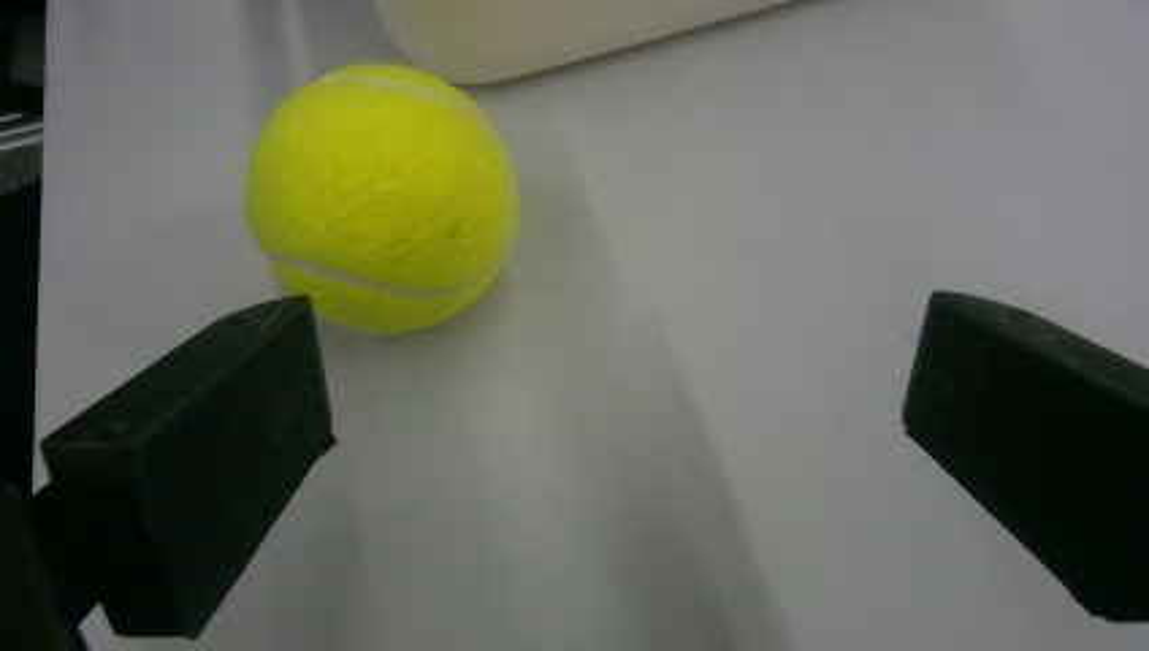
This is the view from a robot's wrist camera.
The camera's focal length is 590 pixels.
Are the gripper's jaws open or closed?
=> The jaws are open, with a wide gap between them.
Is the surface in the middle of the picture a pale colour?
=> Yes, it is.
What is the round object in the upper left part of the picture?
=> A tennis ball.
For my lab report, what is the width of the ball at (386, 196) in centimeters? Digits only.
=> 6.2
